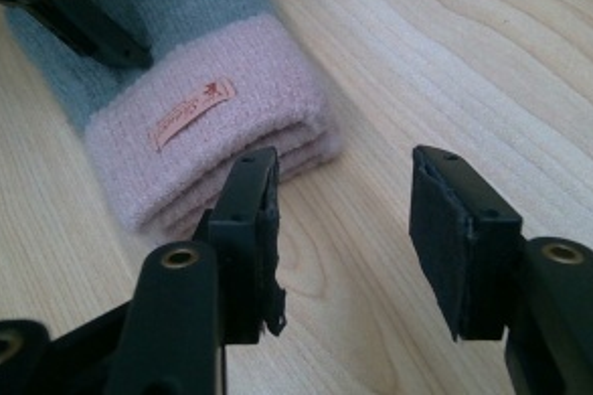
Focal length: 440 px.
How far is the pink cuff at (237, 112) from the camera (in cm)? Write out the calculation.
Physical size ≈ 8.1 cm
Edge pixels: (104, 185), (314, 71)
Size in pixels = √((314 − 104)² + (185 − 71)²) = 239 px
Depth = focal length × physical size ÷ size in pixels = 440 × 8.1 ÷ 239 = 14.9 cm
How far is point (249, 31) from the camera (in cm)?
15.9
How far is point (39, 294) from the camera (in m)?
0.164
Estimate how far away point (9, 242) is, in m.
0.174
